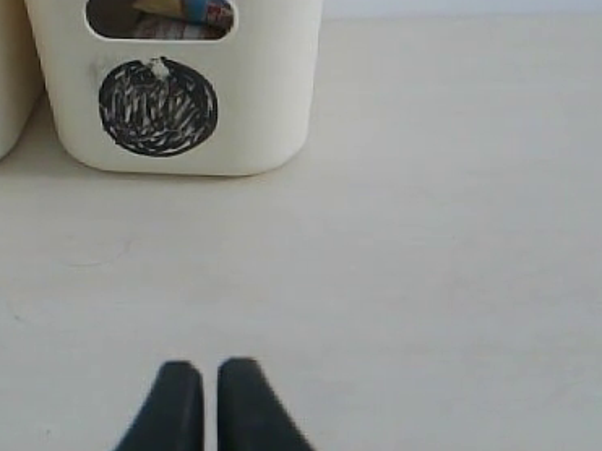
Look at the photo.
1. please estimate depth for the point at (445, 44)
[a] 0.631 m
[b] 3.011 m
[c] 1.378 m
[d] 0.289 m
[a]
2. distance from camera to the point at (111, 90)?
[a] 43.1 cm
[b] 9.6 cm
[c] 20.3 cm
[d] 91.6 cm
[a]
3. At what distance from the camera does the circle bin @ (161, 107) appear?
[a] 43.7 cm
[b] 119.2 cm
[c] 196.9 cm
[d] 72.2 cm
[a]
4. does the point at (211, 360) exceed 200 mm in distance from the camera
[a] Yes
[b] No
[a]
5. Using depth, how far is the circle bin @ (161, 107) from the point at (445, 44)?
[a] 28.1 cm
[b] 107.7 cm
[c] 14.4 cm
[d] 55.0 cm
[a]
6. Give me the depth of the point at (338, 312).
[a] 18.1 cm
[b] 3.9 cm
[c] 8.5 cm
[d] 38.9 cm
[d]
